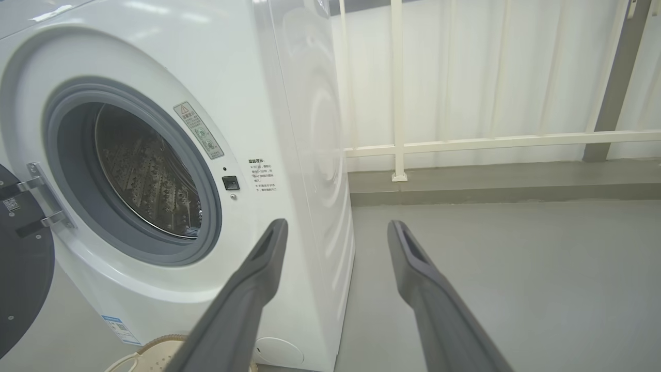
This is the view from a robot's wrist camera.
[INFO] depth separation the point at 174,33 to the point at 461,161 (cm): 100.8
[INFO] distance from camera to the point at 262,124 (cm): 30.2
[INFO] nearer item, the point at 368,201 vs the point at 171,344: point at 171,344
[INFO] viewer distance to the point at 183,16 (cm): 26.3
